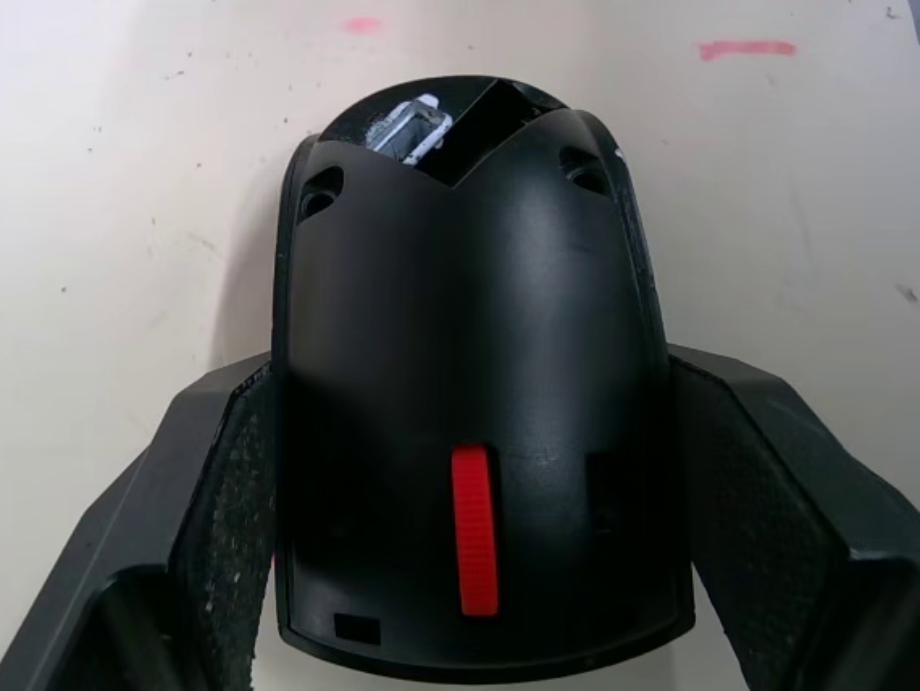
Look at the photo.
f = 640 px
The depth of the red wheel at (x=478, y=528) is 7.4 cm.
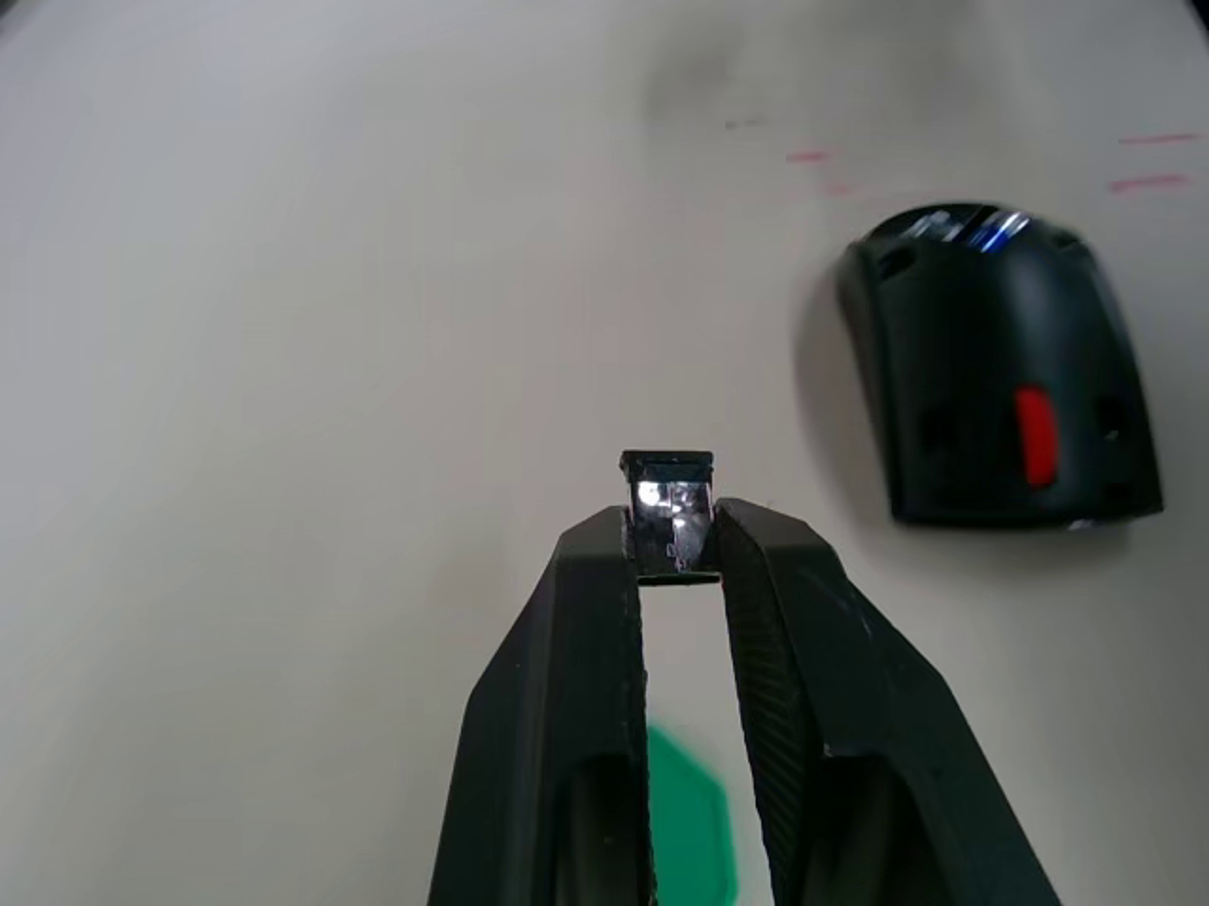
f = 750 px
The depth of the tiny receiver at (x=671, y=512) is 10.1 cm.
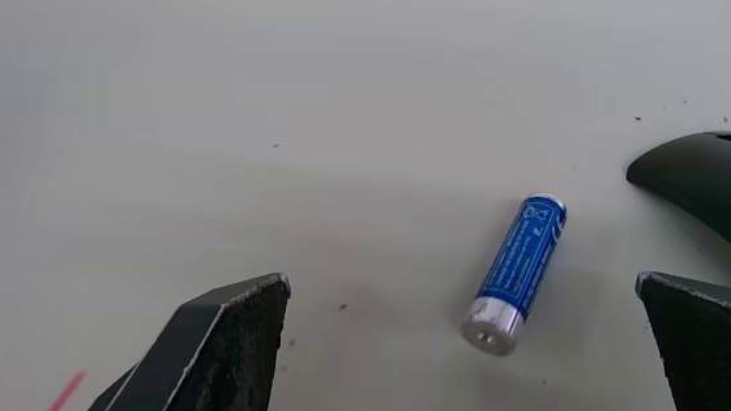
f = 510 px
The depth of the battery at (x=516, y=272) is 13.3 cm.
